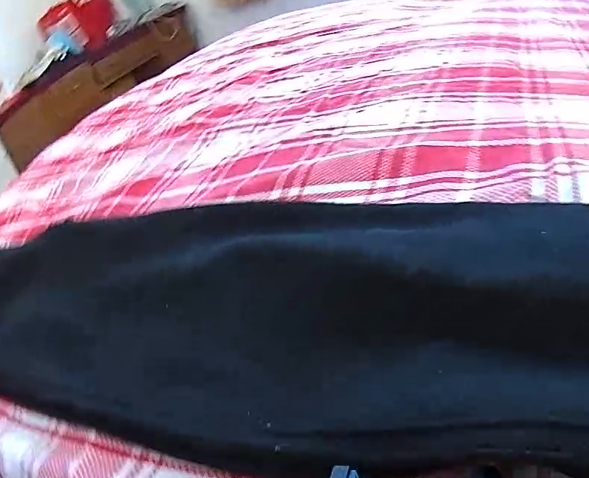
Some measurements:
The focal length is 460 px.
Operator: Pixel column 161, row 198 is it farther from camera than pixel column 83, row 151? True or false?
Robot: false
Operator: Which is nearer to the camera, would you say: pixel column 166, row 10 or pixel column 336, row 352?
Robot: pixel column 336, row 352
Operator: Which of pixel column 119, row 68 or pixel column 86, row 353 is the shorter distance from the camera?
Robot: pixel column 86, row 353
Operator: Find out if pixel column 143, row 30 is farther than 130 centimetres from the camera
True or false?
Robot: true
Operator: Let me check the distance from pixel column 166, row 10 to pixel column 83, row 151. I need it in centimeters. Leave out the unit.
Robot: 217.1
Operator: Let me check the distance from pixel column 161, row 198 to pixel column 86, row 353. I need it in centimeters. Leave out the unit.
Robot: 18.8
